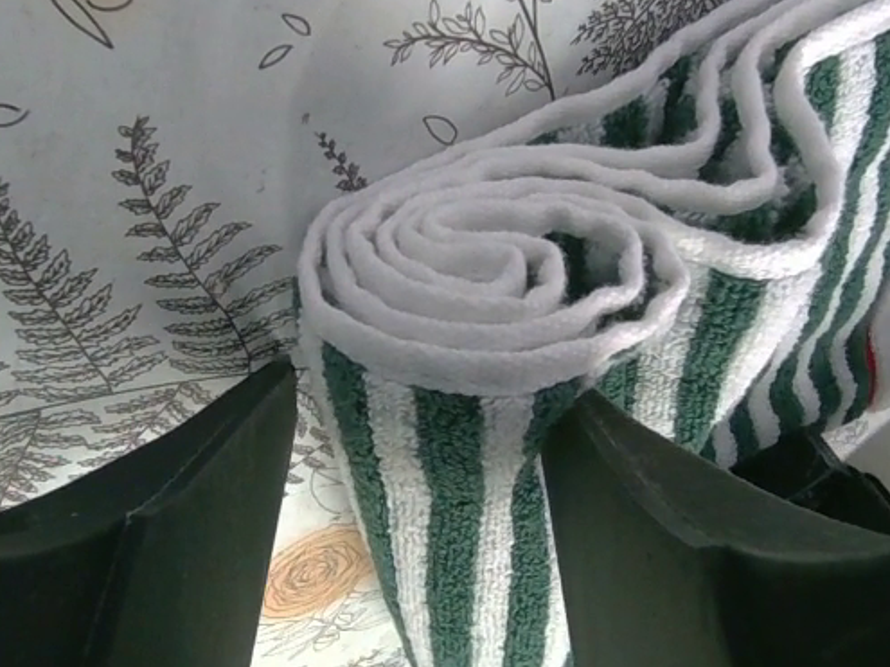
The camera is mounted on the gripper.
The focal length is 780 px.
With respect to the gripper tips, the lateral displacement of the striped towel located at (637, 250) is 3.7 centimetres right.
